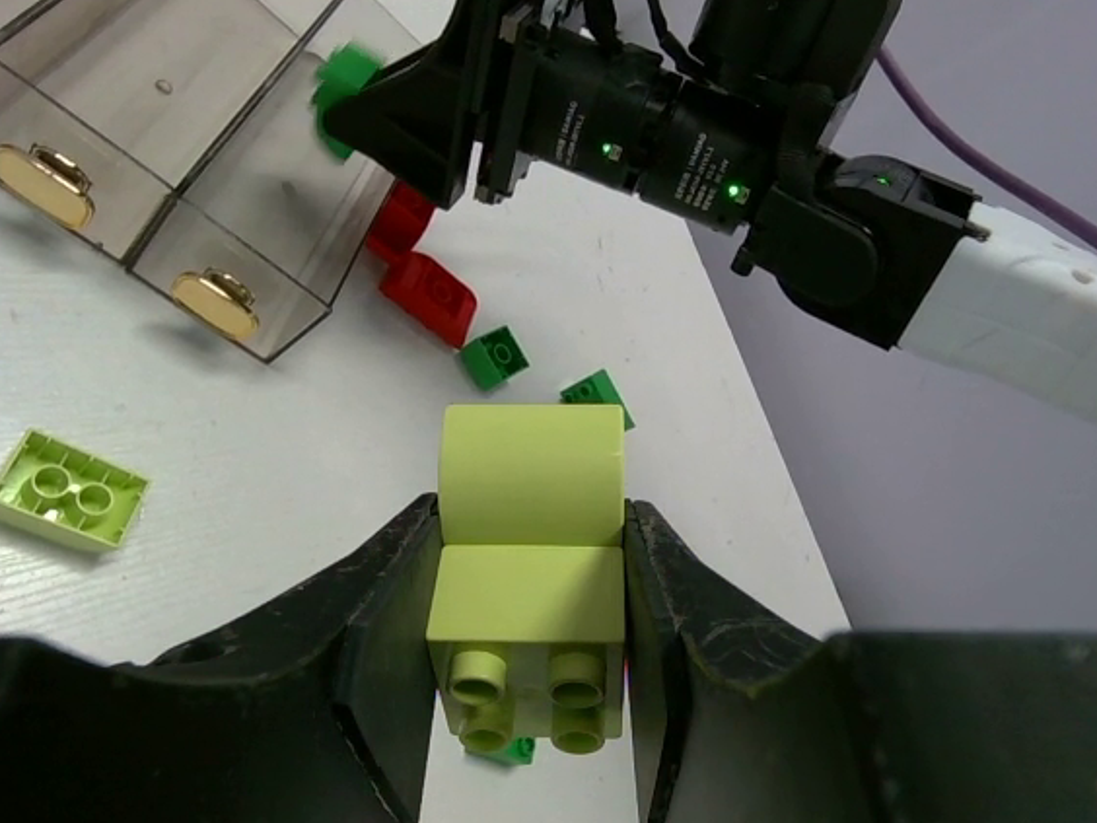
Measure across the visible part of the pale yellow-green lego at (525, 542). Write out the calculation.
Physical size: about 5.7 cm
Opposite edges: (525, 407), (525, 736)
Size in pixels = 736 - 407 = 329 px
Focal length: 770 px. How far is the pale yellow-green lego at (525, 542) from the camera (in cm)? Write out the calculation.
Depth = focal length * physical size / size in pixels = 770 * 5.7 / 329 = 13.3 cm
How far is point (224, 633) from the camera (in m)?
0.081
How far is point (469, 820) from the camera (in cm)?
38.7
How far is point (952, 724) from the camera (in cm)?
3.1
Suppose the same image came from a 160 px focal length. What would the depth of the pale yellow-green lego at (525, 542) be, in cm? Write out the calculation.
Depth = focal length * physical size / size in pixels = 160 * 5.7 / 329 = 2.8 cm
